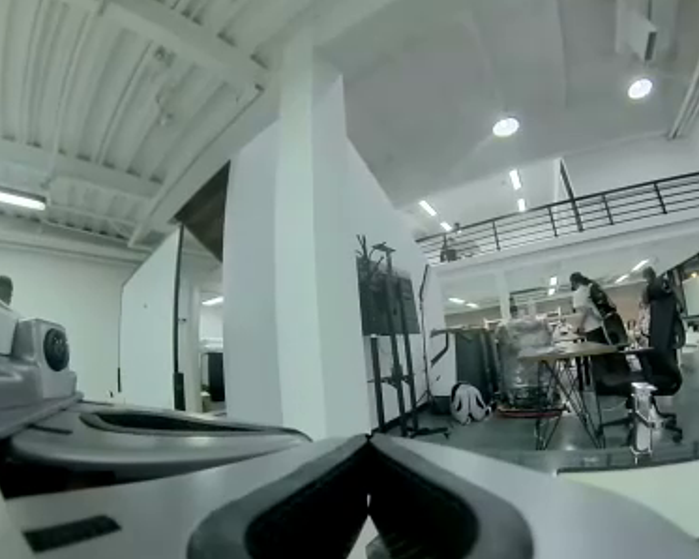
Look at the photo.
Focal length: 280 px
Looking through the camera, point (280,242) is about 1.042 m away.
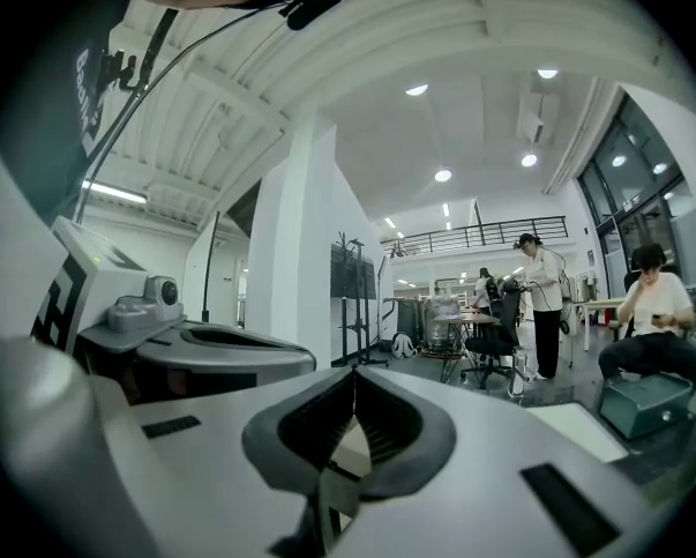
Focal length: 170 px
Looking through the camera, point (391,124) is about 3.590 m away.
